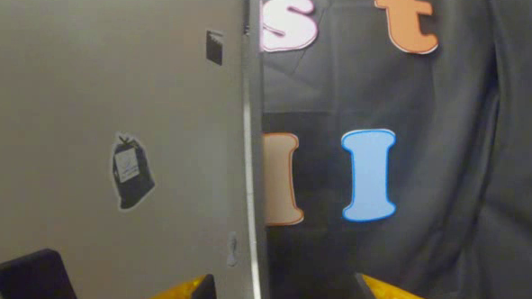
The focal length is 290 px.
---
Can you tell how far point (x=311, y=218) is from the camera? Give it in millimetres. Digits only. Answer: 787
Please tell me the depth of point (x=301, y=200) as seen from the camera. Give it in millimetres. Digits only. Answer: 786
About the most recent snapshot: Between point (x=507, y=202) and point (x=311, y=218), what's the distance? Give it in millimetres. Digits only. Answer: 552
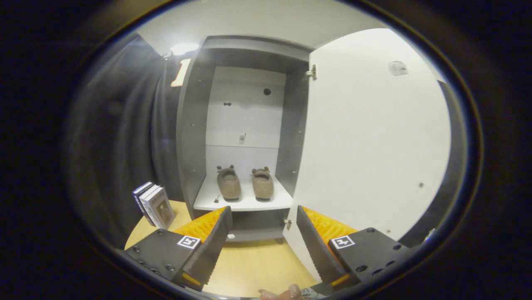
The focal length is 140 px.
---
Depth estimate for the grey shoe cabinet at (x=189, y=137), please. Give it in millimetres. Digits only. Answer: 348
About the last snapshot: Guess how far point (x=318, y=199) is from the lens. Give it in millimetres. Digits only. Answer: 314
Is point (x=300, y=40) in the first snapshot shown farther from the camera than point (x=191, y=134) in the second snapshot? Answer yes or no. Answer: yes
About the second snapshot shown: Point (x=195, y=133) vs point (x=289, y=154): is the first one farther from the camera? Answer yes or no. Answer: no
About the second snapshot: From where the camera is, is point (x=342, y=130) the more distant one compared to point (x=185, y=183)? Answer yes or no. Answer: no
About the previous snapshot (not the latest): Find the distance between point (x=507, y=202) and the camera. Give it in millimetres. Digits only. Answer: 574
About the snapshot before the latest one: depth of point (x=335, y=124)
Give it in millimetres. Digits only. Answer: 742
